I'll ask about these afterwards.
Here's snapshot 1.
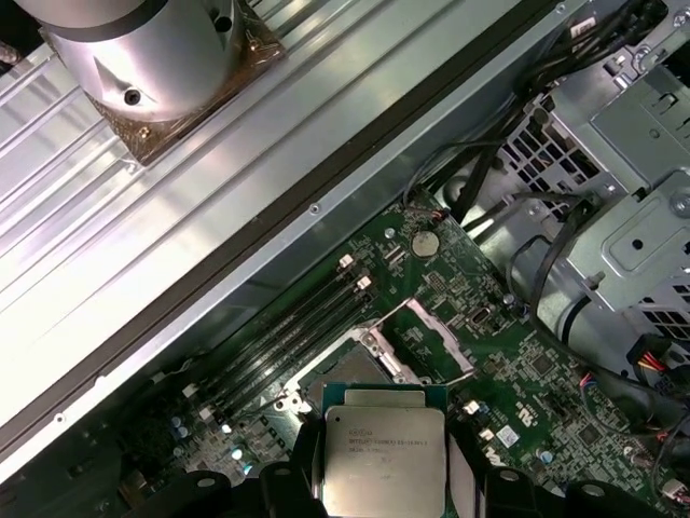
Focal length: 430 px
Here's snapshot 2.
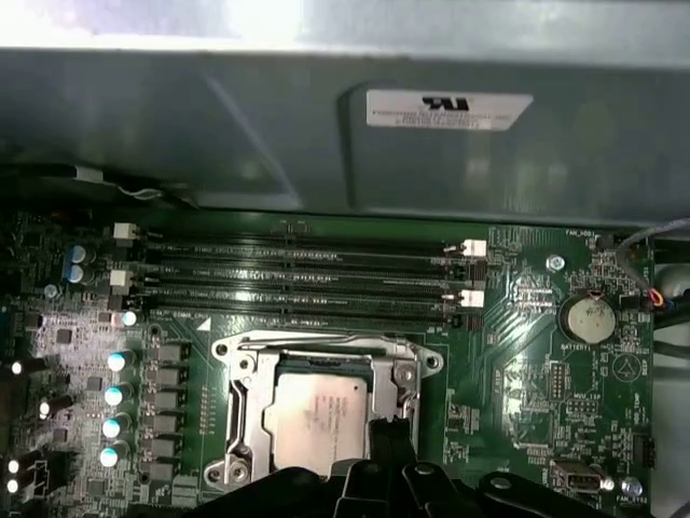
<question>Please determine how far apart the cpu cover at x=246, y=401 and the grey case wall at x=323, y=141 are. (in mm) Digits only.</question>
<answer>126</answer>
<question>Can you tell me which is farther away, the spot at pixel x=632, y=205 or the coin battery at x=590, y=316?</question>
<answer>coin battery at x=590, y=316</answer>
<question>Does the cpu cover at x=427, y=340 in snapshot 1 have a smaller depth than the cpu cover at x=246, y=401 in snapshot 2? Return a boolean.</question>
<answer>false</answer>
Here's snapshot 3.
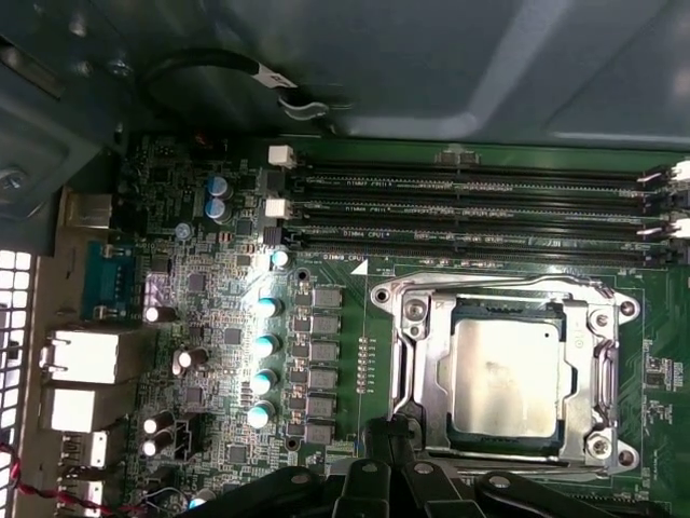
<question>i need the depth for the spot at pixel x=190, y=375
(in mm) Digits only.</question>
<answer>172</answer>
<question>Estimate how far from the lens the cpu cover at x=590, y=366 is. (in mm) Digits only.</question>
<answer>157</answer>
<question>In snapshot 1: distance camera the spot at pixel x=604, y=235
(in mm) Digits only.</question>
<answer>239</answer>
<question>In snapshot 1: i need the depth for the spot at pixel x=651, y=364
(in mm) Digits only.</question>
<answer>272</answer>
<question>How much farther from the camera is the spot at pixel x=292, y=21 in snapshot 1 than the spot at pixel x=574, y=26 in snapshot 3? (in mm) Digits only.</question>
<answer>270</answer>
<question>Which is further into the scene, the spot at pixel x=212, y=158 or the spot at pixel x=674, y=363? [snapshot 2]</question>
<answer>spot at pixel x=674, y=363</answer>
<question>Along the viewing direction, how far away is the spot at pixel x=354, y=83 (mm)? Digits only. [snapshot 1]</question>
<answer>357</answer>
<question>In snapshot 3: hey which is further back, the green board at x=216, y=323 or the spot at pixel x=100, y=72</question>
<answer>green board at x=216, y=323</answer>
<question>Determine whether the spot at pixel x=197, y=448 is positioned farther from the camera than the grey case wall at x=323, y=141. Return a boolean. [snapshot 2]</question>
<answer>true</answer>
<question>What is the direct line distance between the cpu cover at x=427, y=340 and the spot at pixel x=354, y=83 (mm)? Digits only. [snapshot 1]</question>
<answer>218</answer>
